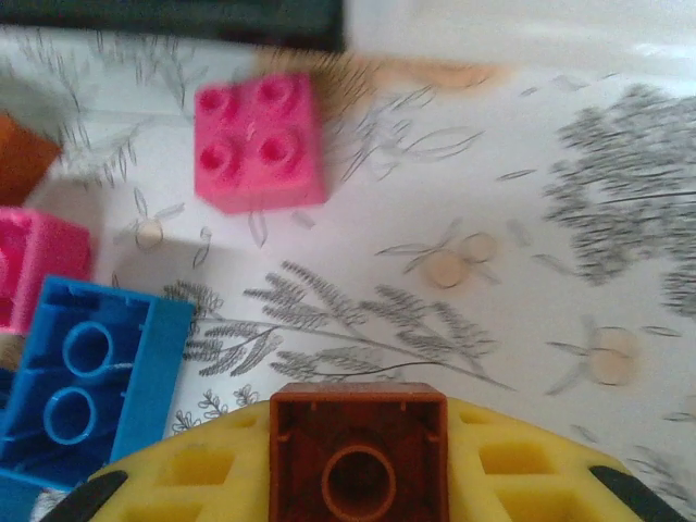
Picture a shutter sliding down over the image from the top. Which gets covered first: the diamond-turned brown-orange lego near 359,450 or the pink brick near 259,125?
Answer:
the pink brick
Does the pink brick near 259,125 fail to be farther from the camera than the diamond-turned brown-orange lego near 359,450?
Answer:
no
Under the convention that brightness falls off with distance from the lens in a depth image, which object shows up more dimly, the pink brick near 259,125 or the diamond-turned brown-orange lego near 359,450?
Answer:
the pink brick
